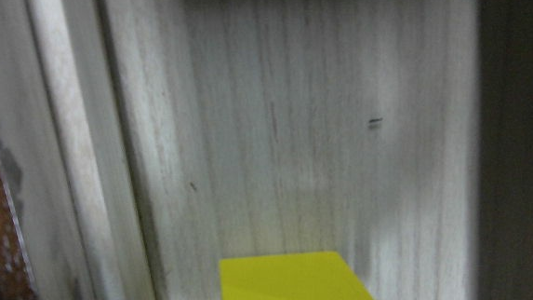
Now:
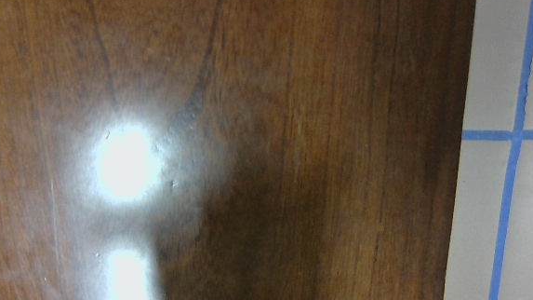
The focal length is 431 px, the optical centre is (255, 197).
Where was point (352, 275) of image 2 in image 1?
out of view
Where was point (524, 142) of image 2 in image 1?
out of view
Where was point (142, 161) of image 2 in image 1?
out of view
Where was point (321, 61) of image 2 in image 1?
out of view
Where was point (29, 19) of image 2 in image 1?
out of view
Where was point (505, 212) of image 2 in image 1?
out of view
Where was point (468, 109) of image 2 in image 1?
out of view
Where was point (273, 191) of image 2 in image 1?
out of view
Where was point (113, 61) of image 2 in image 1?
out of view
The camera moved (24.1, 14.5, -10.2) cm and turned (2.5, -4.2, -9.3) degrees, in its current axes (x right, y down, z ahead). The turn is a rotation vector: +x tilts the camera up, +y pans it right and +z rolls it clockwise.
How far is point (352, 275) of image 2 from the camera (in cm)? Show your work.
Match in image 1: out of view, so can't triangulate
Depth by eye ≈ 22.8 cm
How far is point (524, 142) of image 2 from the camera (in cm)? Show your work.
Match in image 1: out of view, so can't triangulate
Depth by eye ≈ 43.1 cm
